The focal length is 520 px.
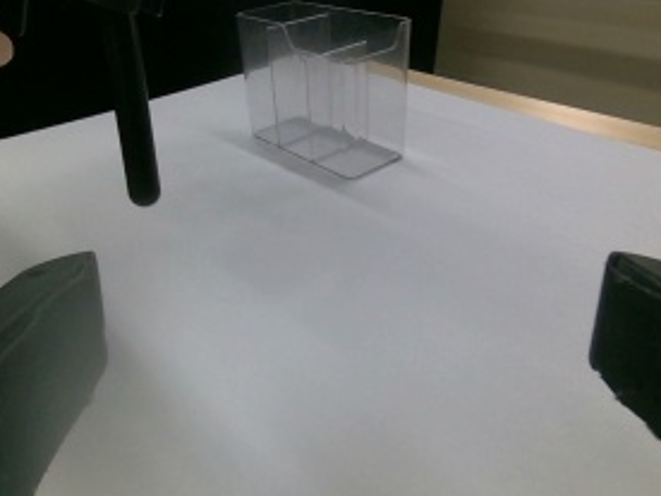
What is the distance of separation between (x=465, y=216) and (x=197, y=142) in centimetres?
24.1

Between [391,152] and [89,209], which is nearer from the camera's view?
[89,209]

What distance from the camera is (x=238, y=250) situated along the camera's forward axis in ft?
1.00

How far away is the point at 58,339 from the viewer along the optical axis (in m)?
0.07

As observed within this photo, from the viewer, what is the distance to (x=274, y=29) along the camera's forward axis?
1.183 feet

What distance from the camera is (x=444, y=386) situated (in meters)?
0.22

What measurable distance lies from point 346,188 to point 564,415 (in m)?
0.20

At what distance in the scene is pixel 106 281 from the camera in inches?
11.26

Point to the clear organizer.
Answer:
(324, 87)

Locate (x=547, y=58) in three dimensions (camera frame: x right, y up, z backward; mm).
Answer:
(593, 521, -1449)

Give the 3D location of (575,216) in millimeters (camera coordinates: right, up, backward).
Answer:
(147, 19, -320)

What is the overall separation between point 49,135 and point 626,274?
0.52 meters

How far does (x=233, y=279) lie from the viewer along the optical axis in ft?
0.93

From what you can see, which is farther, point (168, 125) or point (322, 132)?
point (168, 125)

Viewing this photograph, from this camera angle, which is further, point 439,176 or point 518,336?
point 439,176

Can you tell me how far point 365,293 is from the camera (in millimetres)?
269

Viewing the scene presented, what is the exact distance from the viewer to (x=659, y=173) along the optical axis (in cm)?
36.0

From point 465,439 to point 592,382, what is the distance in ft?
0.20
